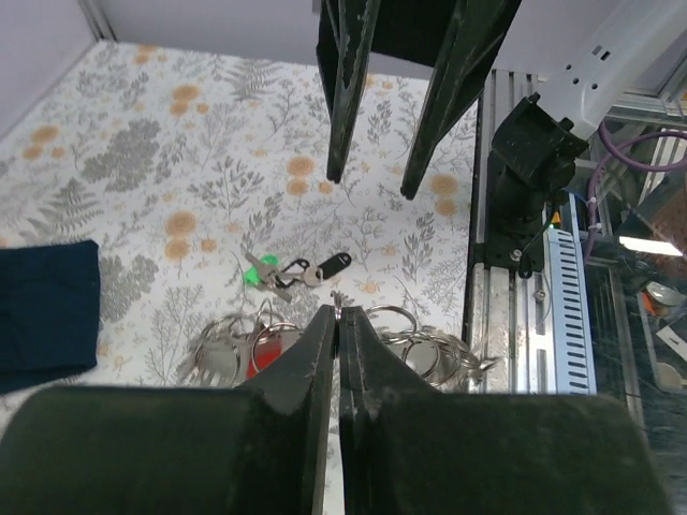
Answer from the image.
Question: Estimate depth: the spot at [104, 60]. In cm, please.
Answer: Close to 74.1 cm.

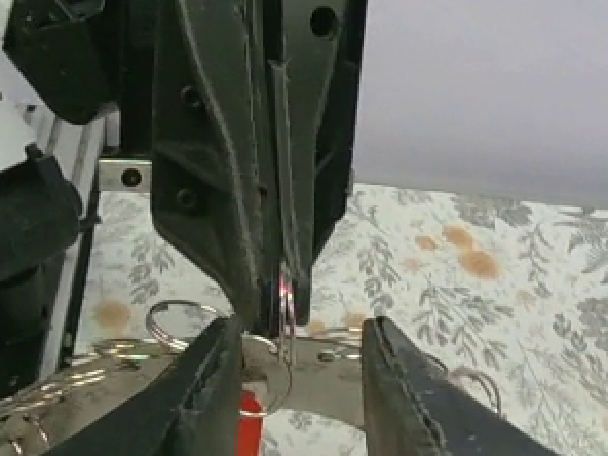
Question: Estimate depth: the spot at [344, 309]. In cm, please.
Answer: Close to 68.4 cm.

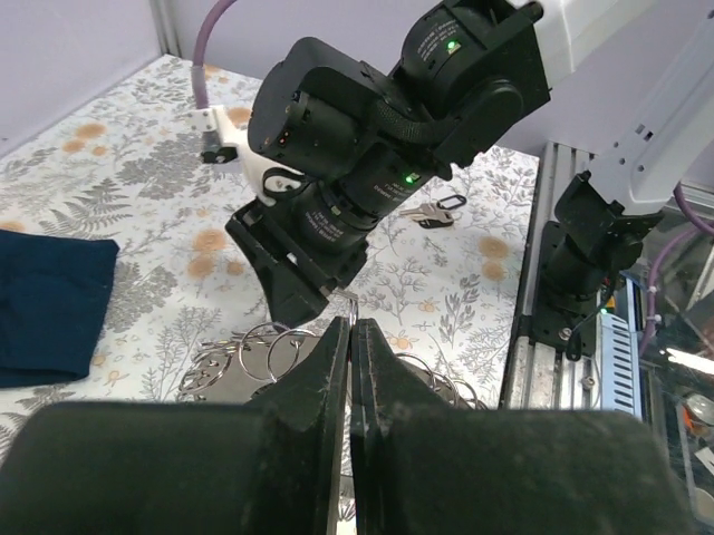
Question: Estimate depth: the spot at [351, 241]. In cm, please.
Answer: Close to 32.3 cm.

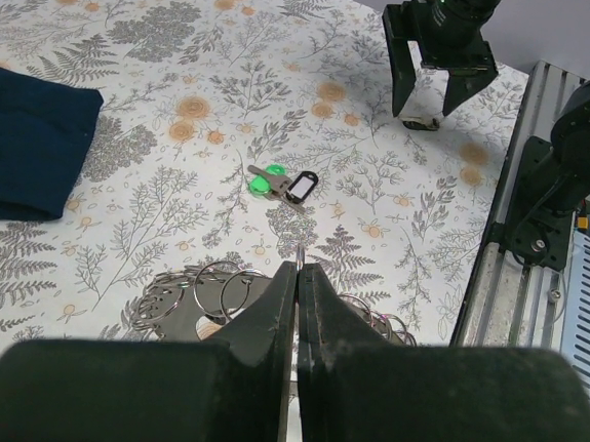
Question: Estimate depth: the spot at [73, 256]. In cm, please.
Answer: Close to 36.2 cm.

